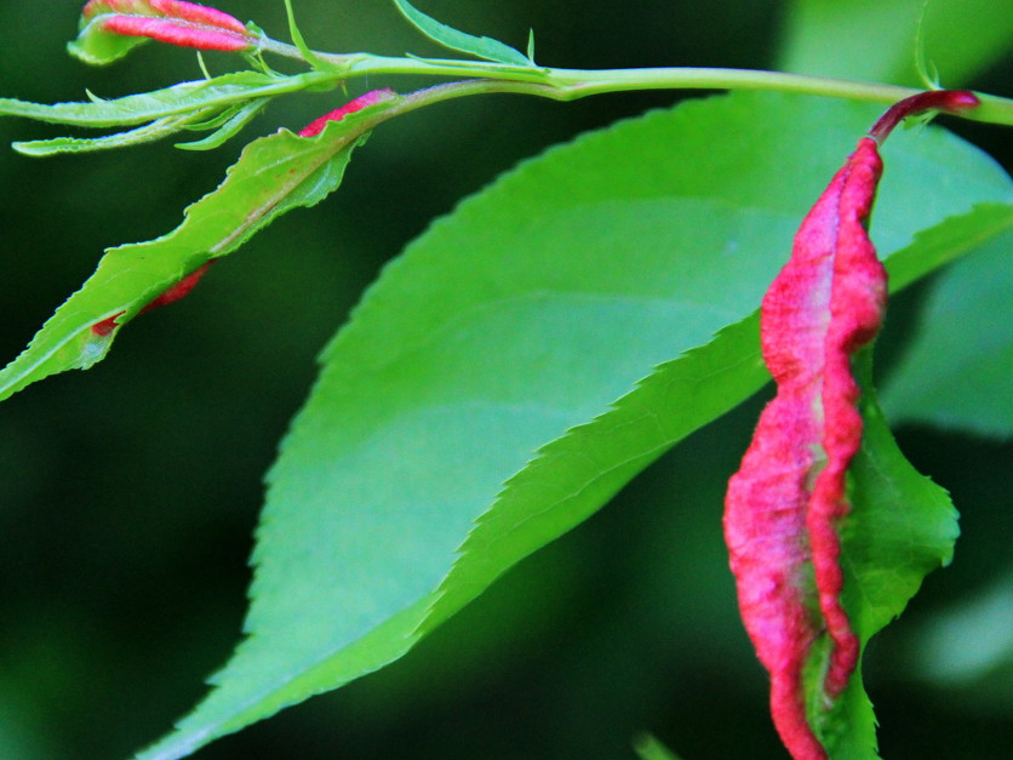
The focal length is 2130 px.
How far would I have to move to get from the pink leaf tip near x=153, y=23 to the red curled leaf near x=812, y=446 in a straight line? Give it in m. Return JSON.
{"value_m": 0.054}

